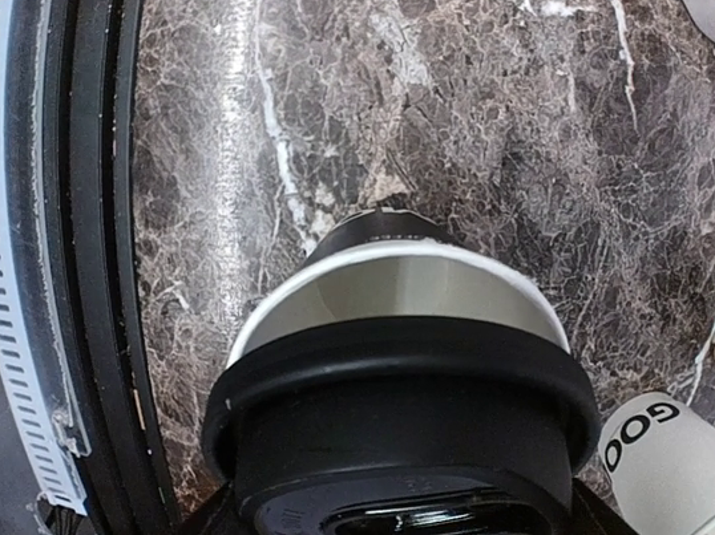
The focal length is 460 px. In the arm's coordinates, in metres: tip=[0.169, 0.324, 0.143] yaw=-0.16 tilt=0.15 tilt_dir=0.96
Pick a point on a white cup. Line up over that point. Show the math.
White cup: pixel (681, 477)
Spot straight below the gripper: (402, 506)
Gap right in the image ≈ 0.135 m
Gap up in the image ≈ -0.067 m, after correcting for the viewing angle (in raw pixels, the point is above the landing spot)
Image right, in the arm's axes = (cos(yaw), sin(yaw)) = (cos(-0.16), sin(-0.16)) = (0.987, -0.159)
Image up, in the arm's axes = (-sin(yaw), cos(yaw)) = (0.159, 0.987)
Move = gap right * image right + gap up * image up = 0.135 * (0.987, -0.159) + (-0.067) * (0.159, 0.987) = (0.123, -0.088) m
Goal = tip + move = (0.169, 0.324) + (0.123, -0.088) = (0.292, 0.236) m
Distance to move = sqrt(0.123^2 + (-0.088)^2) = 0.151 m
Lined up already (within 0.02 m)? 0.151 >= 0.02, so no
